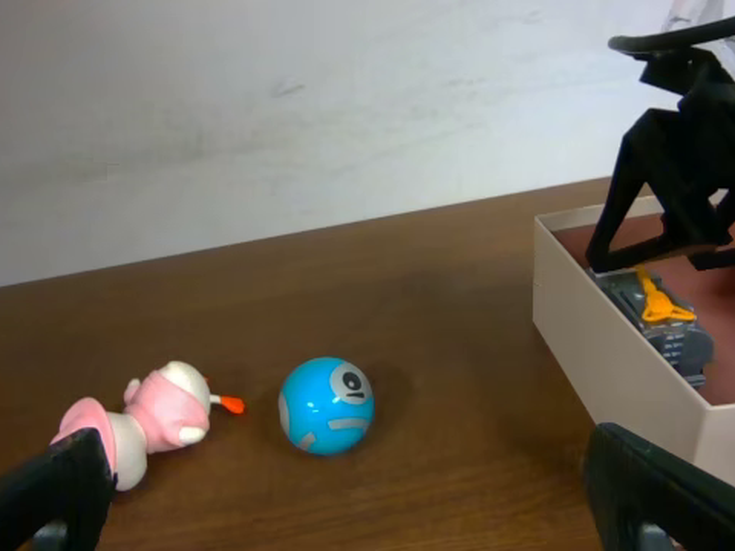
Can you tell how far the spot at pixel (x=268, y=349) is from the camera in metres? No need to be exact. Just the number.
0.42
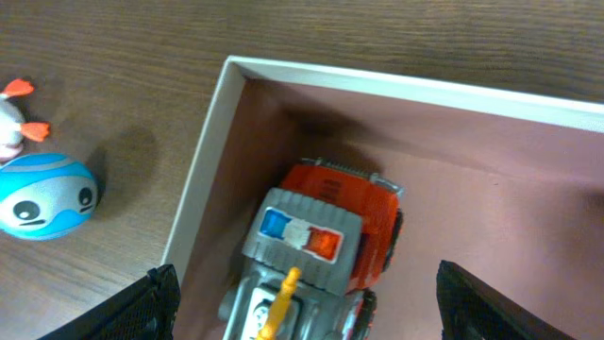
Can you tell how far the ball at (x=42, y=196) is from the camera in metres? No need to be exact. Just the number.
0.19
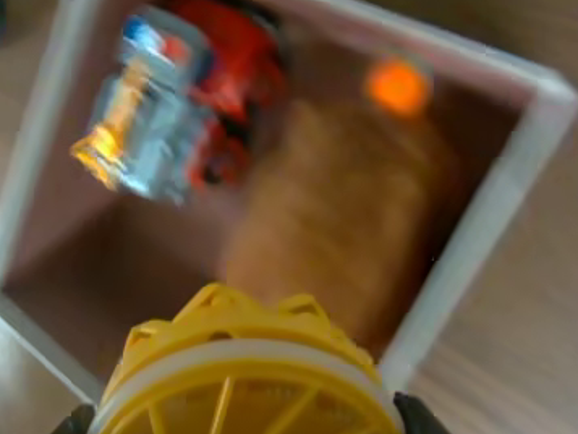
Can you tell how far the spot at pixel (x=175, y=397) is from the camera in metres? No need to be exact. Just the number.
0.07
